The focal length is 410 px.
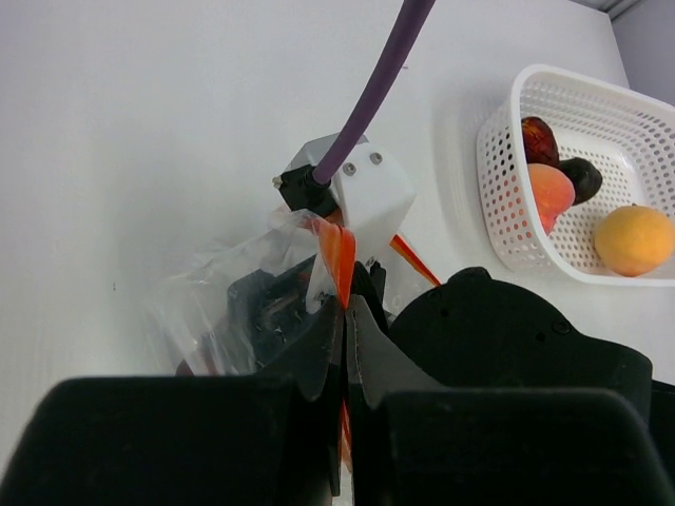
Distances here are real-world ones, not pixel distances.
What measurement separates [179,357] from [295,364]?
0.818 ft

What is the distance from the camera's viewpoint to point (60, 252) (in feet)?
0.953

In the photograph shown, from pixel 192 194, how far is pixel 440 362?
27.9cm

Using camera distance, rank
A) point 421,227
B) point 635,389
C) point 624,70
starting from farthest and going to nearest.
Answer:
1. point 624,70
2. point 421,227
3. point 635,389

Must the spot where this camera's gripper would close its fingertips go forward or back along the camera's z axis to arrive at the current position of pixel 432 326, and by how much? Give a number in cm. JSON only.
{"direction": "back", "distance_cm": 2.6}

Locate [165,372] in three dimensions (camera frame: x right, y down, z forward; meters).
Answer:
(-0.130, 0.087, 0.299)

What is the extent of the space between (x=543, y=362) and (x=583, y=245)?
48.0 centimetres

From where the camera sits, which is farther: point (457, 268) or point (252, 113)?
point (457, 268)

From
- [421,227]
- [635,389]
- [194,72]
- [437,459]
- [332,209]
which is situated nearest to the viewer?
[437,459]

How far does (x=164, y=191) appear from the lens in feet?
1.081

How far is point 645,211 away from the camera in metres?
0.478

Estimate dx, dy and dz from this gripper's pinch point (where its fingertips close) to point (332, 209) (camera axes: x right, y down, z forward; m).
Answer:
(-0.005, -0.038, 0.023)

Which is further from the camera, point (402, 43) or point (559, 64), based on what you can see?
point (559, 64)

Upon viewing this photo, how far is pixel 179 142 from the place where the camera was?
34.4 cm

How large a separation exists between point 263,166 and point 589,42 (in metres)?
0.603

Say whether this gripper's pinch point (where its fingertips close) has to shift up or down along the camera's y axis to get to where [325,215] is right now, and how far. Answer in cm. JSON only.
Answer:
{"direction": "up", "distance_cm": 3.5}

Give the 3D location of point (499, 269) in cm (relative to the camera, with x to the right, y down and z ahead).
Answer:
(17.3, 1.7, 45.5)

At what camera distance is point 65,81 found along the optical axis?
320mm

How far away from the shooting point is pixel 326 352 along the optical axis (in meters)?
0.093

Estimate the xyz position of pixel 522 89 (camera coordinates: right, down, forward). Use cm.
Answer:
(19.4, -17.8, 44.1)

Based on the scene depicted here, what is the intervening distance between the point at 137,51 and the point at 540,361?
38.7cm

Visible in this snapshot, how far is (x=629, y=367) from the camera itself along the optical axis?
103 millimetres

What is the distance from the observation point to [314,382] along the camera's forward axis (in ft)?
0.246

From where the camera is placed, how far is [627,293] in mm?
539

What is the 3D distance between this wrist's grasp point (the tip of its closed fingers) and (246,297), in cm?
6.0

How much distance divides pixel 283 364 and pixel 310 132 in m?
0.343

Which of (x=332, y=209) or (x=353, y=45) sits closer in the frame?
(x=332, y=209)
